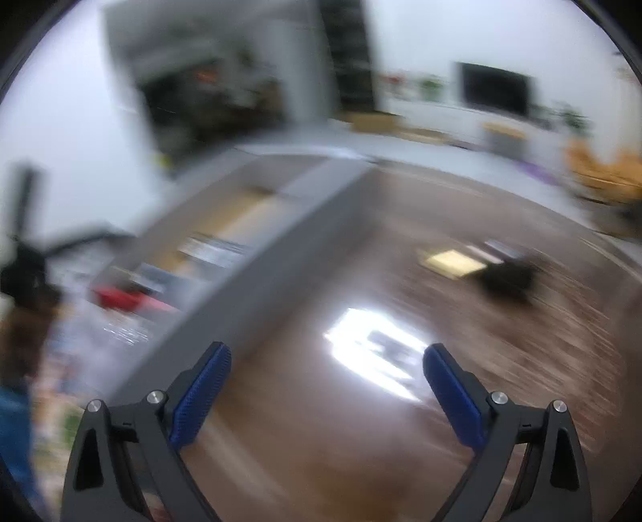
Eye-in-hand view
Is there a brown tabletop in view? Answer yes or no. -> yes
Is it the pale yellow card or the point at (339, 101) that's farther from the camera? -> the point at (339, 101)
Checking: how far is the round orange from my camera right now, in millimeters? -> not in frame
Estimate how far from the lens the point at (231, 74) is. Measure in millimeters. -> 2680mm
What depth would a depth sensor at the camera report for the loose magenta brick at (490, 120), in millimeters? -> loose magenta brick not visible
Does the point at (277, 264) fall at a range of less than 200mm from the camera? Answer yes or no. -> no
